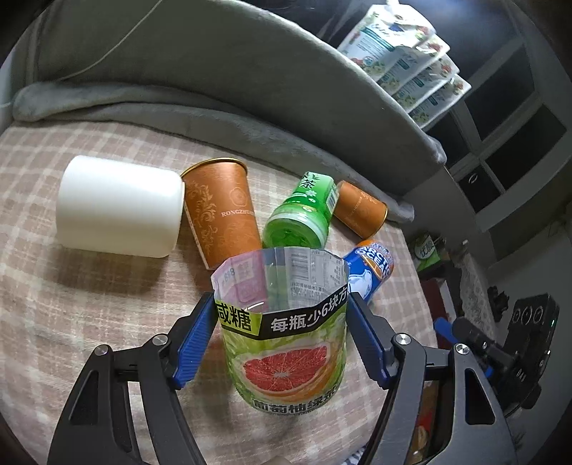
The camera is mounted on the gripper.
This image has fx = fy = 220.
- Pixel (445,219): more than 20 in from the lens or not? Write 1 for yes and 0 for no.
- 1
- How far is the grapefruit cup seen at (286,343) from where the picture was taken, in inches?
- 3.4 in from the camera.
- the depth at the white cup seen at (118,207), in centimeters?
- The white cup seen at (118,207) sits about 11.4 cm away.
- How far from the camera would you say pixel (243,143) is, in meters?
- Depth: 0.287 m.
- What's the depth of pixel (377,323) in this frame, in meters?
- Roughly 0.086 m.
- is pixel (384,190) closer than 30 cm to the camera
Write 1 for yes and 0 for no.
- 0
